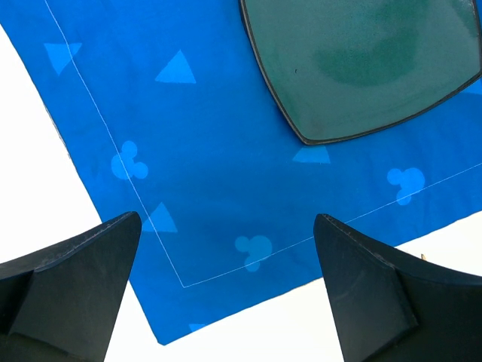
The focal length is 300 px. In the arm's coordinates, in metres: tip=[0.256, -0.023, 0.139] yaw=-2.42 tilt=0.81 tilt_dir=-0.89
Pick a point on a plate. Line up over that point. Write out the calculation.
Plate: pixel (361, 60)
Where the gripper would land: (225, 194)
Gap right in the picture ≈ 0.116 m
Gap up in the picture ≈ 0.117 m
Picture right, in the arm's axes = (cos(yaw), sin(yaw)) = (cos(-2.42), sin(-2.42)) = (-0.751, -0.661)
Picture up, in the arm's axes = (-sin(yaw), cos(yaw)) = (0.661, -0.751)
Move = gap right · picture right + gap up · picture up = 0.116 · (-0.751, -0.661) + 0.117 · (0.661, -0.751) = (-0.010, -0.165) m
New position = tip + move = (0.256, -0.023) + (-0.010, -0.165) = (0.246, -0.188) m
Distance to move = √((-0.010)² + (-0.165)²) = 0.165 m
Lined up before the move (within 0.02 m)? 0.165 ≥ 0.02, so no
